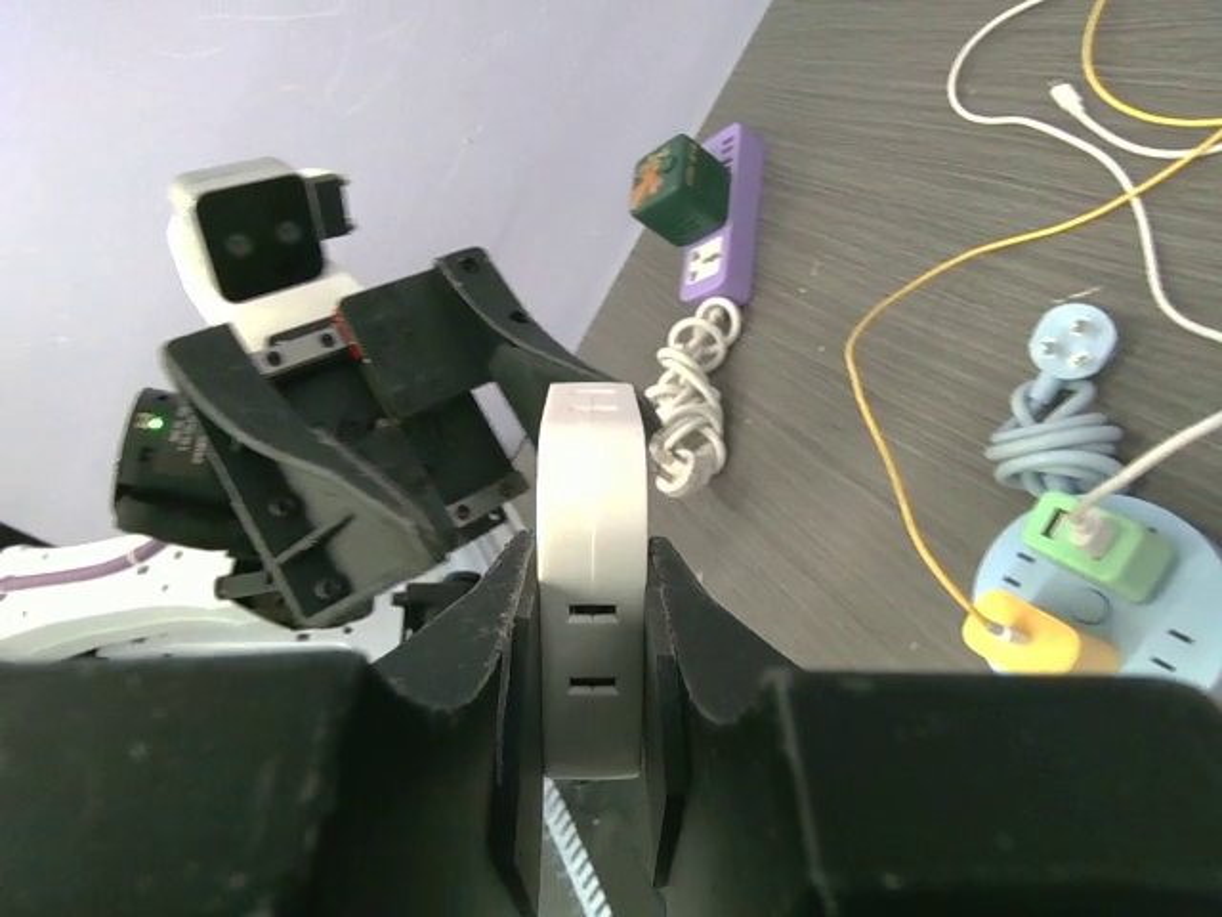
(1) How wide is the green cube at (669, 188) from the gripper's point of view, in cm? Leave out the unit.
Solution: 8.3
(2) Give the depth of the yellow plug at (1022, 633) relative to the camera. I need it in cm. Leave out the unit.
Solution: 29.0
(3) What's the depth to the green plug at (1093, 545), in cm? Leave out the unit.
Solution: 27.1
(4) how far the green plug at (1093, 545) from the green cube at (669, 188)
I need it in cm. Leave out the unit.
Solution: 38.8
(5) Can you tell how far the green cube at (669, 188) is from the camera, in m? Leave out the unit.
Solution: 0.552
